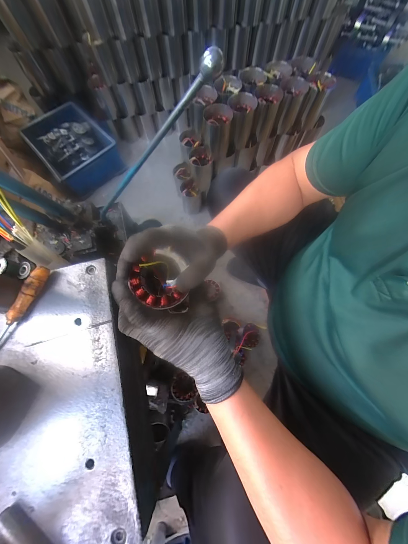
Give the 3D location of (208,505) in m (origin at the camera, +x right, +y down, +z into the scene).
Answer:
(0.007, 0.372, 0.324)

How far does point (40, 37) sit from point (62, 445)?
4.319 ft

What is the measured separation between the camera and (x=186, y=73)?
0.86 m

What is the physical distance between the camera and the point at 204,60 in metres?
0.26

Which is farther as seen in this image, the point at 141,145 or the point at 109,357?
the point at 141,145

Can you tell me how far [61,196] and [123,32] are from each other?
2.048 feet

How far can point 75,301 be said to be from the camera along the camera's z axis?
0.40m

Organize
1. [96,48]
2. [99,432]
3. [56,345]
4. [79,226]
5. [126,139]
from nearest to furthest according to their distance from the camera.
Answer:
[99,432]
[56,345]
[79,226]
[96,48]
[126,139]

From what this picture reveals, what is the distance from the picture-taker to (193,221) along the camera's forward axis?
948 millimetres

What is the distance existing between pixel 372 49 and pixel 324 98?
0.84 meters

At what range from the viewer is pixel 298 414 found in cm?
34.6

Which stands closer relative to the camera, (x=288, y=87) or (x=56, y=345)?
(x=56, y=345)

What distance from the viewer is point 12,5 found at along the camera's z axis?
701 mm

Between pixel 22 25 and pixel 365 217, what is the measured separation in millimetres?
1306

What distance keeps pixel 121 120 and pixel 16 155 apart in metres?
0.48

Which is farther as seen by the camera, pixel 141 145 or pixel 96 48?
pixel 141 145

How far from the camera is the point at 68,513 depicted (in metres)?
0.30

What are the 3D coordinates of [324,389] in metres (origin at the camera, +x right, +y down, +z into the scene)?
(0.199, 0.194, 0.337)

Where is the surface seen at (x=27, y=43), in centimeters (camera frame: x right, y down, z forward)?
(-68.9, -89.2, 79.5)

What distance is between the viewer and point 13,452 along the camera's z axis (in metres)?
0.32

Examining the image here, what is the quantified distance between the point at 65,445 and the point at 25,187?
1.503ft

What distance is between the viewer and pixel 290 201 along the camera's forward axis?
0.39 metres

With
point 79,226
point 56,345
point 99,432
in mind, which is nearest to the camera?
point 99,432
